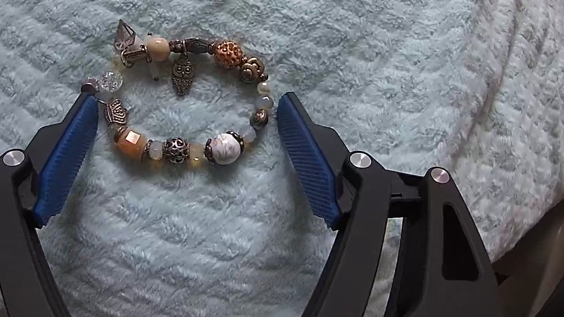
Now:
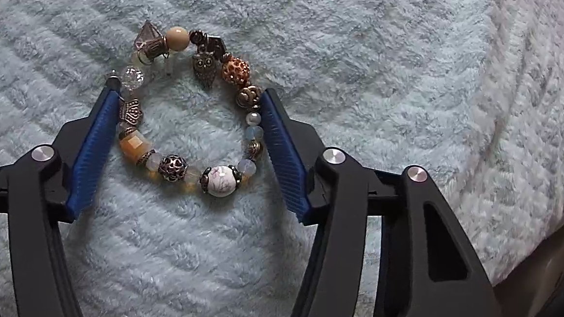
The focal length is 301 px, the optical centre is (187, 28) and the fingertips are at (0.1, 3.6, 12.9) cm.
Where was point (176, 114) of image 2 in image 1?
[157, 89]
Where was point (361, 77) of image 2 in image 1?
[344, 39]
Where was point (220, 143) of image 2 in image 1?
[199, 115]
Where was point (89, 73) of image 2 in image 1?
[67, 53]
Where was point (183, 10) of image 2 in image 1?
out of view
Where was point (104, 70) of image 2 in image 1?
[81, 48]
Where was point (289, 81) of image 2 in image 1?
[269, 48]
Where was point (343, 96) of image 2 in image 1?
[326, 60]
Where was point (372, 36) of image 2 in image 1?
out of view
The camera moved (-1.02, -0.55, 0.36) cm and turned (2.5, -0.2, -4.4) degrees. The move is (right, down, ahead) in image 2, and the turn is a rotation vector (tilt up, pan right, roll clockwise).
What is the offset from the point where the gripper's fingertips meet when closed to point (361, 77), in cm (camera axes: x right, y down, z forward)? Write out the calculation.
Same point in image 1: (344, 39)
Lens distortion: too large to triangulate
Depth by eye ≈ 11.6 cm
Right of the camera ≈ 7.7 cm
Down from the camera ≈ 2.2 cm
From the fingertips = (right, down, depth) − fingertips = (7.7, 2.2, 11.6) − (0.1, 3.6, 12.9) = (7.6, -1.4, -1.3) cm
Would the fingertips close on that exact spot? no
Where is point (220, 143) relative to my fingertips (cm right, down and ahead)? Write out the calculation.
Same point in image 1: (199, 115)
Lens distortion: small
Without the rotation = (199, 115) rotated by (-2.5, 0.2, 4.4) degrees = (193, 130)
Parallax in x = 193 − 220 = -27 px
Pixels from centre = 193 − 187 = 6 px
Depth = (focal length × move right − pixels from centre × move ahead) ÷ parallax = (301 × (-1.02) − 6 × 0.36) ÷ (-27) = (-307.02 − 2.16) ÷ (-27) = -309.18 ÷ (-27) = 11.5 cm
Right of the camera ≈ 1.3 cm
Down from the camera ≈ 4.6 cm
From the fingertips = (right, down, depth) − fingertips = (1.3, 4.6, 11.5) − (0.1, 3.6, 12.9) = (1.2, 1.0, -1.4) cm
Would the fingertips close on that exact spot? yes
